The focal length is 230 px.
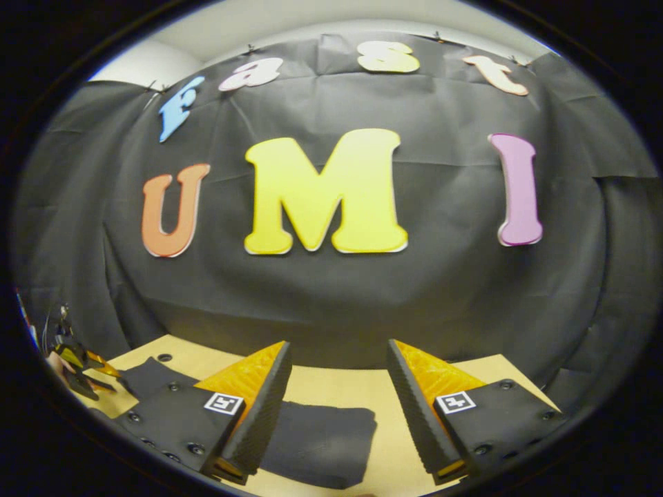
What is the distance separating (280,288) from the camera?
476mm

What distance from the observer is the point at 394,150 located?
0.427m

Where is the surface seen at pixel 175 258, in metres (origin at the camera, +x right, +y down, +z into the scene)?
(-0.461, 0.029, 0.532)

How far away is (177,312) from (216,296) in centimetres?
20.4

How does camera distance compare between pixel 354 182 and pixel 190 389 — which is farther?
pixel 354 182

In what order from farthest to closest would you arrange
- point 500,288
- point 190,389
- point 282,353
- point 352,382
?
point 352,382
point 500,288
point 282,353
point 190,389

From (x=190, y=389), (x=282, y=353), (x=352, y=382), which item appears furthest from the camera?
(x=352, y=382)

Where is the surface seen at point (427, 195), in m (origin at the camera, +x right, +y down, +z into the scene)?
(0.197, -0.126, 0.413)

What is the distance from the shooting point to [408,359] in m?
0.106

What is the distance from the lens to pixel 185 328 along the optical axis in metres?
0.564

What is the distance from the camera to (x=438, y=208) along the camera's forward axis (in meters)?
0.408

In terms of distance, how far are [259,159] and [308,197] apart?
0.180 m

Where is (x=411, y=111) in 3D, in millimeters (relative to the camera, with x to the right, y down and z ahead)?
(198, -395, 430)

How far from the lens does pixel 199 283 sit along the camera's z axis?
52.0 centimetres

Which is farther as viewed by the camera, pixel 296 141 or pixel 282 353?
pixel 296 141

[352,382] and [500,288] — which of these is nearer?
[500,288]

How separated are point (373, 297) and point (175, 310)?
0.598 metres

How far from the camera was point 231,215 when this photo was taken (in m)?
0.501

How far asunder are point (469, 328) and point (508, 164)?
458 mm

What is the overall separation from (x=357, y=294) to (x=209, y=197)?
18.46 inches

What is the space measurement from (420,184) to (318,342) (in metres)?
0.468

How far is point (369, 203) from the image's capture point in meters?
0.433

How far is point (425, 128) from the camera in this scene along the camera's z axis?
420 millimetres
